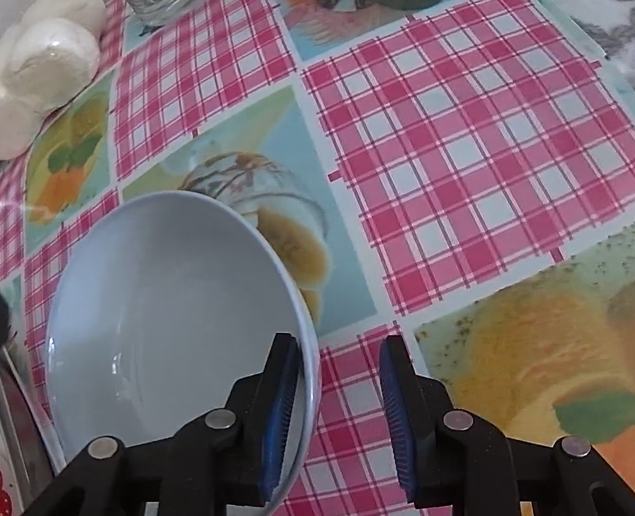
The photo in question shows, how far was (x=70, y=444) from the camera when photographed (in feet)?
0.377

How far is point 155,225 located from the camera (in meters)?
0.132

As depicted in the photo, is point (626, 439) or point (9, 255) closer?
point (626, 439)

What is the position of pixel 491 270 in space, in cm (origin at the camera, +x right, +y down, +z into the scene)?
(6.1, 0.5, 12.9)

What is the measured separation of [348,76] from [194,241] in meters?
0.102

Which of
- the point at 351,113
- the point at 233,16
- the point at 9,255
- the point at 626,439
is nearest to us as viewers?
the point at 626,439

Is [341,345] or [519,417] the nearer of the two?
[519,417]

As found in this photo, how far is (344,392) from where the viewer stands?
0.139 meters

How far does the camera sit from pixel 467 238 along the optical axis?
0.442 feet

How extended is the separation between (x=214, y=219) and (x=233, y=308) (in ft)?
0.106

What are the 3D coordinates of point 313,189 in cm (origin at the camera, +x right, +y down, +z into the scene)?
(-0.2, -2.8, 16.1)

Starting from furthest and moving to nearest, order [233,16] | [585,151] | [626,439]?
1. [233,16]
2. [585,151]
3. [626,439]

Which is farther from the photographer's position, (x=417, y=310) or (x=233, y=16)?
(x=233, y=16)

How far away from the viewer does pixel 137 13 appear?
9.41 inches

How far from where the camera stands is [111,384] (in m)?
0.142

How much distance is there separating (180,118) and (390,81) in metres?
0.116

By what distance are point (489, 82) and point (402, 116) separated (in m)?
0.041

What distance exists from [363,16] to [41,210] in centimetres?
25.8

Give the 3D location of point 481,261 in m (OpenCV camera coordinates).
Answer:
(0.058, 0.002, 0.131)

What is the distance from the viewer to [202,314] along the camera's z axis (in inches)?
5.46

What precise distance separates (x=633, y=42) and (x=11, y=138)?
0.444 m

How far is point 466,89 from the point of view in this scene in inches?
5.71

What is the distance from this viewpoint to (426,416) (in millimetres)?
84
